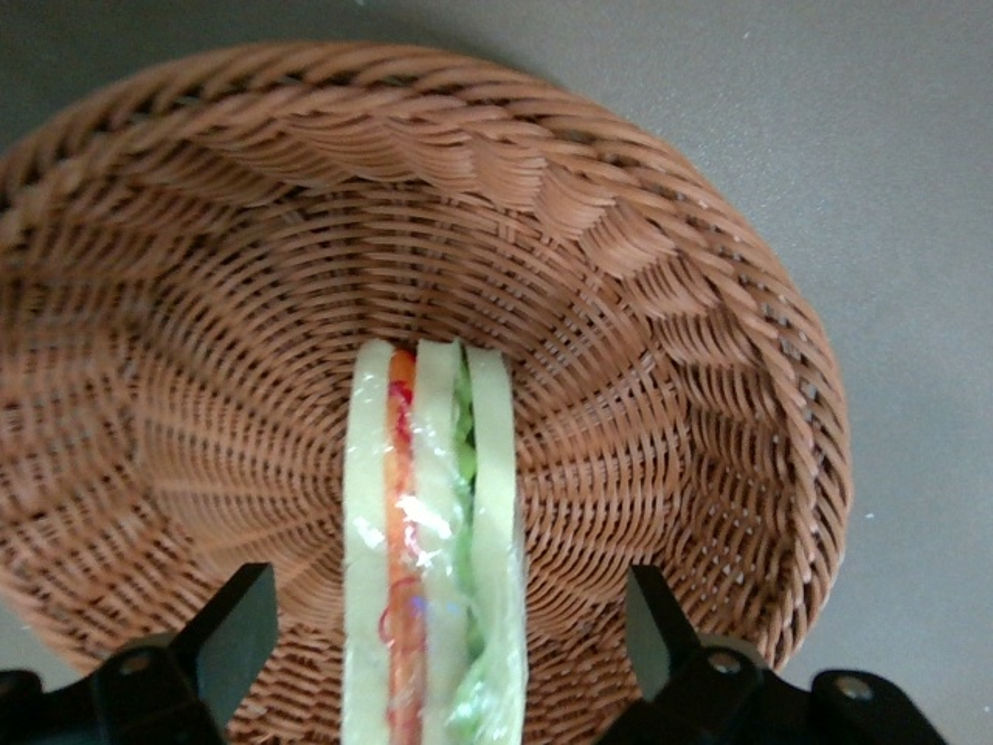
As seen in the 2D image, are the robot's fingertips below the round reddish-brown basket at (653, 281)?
Yes.
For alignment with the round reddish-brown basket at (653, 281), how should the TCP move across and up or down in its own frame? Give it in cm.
Right by 5.7 cm and up by 7.8 cm.
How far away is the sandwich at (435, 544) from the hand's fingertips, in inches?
Roughly 0.4 in.
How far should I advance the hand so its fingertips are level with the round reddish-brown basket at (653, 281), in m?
Roughly 0.026 m.
